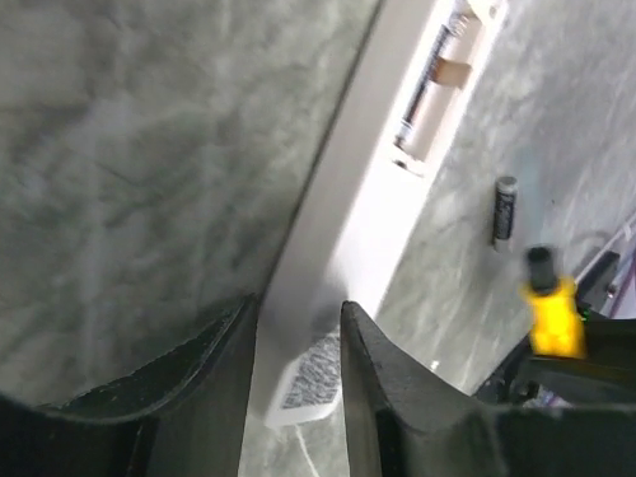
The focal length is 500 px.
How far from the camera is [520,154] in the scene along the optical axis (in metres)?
0.25

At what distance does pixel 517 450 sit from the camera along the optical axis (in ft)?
0.10

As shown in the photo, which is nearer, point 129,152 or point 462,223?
point 129,152

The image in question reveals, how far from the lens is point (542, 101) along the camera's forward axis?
24.7cm

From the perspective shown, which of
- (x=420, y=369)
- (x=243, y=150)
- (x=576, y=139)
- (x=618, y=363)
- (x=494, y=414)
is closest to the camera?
(x=494, y=414)

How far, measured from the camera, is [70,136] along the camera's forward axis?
10.0cm

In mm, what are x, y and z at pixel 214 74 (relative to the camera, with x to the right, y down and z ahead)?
(-24, -38, 117)

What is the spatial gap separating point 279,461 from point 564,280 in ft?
0.44

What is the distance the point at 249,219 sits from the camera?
141 mm

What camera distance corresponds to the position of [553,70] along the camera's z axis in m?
0.24

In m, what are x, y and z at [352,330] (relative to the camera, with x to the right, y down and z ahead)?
(0.008, 0.022, 0.117)

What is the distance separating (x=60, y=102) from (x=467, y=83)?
11.6 centimetres

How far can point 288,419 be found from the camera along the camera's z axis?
0.15 metres

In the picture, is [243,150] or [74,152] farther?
[243,150]

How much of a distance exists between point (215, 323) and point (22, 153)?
0.176 ft

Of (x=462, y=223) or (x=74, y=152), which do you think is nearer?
(x=74, y=152)

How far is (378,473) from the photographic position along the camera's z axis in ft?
0.21

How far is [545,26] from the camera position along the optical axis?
0.725ft

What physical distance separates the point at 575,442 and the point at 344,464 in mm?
230

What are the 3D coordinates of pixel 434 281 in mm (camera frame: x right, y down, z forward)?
(55, 21, 237)

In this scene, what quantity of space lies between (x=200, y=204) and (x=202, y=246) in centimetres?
1.2

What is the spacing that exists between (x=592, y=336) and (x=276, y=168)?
6.61 inches

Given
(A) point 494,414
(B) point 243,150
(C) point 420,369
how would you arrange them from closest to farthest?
(A) point 494,414
(C) point 420,369
(B) point 243,150
